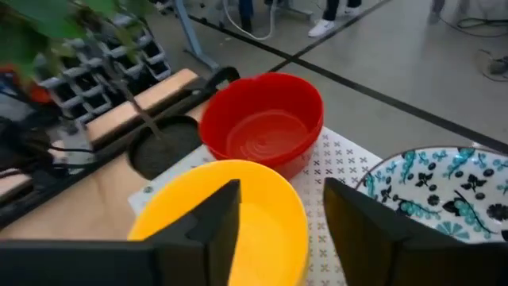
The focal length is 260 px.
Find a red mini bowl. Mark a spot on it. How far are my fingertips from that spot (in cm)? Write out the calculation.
Where the fingertips would meet: at (280, 189), depth ≈ 10.9 cm
Red mini bowl: at (262, 123), depth ≈ 29.1 cm
Ahead = object depth − fingertip depth = 29.1 − 10.9 = 18.2 cm
Right of the fingertips ≈ -0.3 cm
Down from the fingertips ≈ -4.3 cm
Total distance = √(ahead² + right² + down²) = √(18.2² + (-0.3)² + (-4.3)²) = 18.7 cm
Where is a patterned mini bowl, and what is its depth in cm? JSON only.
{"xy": [440, 183], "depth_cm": 15.6}
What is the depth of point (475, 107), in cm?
141.5
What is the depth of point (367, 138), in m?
1.43
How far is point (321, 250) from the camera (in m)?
0.20
